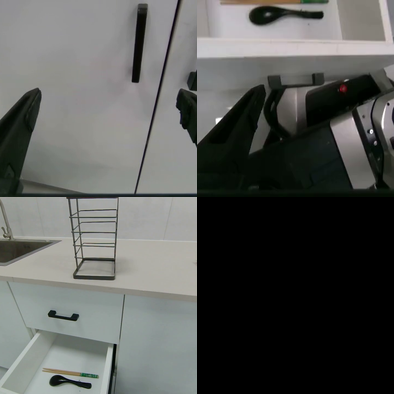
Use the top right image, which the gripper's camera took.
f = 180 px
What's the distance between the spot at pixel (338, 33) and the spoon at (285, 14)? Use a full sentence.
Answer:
The actual distance between the spot at pixel (338, 33) and the spoon at (285, 14) is close to 132 millimetres.
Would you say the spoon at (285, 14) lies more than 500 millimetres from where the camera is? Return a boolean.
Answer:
False
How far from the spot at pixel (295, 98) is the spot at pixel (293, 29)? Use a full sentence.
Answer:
A straight line from the spot at pixel (293, 29) to the spot at pixel (295, 98) would be 214 millimetres long.
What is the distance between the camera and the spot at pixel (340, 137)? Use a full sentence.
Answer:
The image puts the spot at pixel (340, 137) at a depth of 301 millimetres.
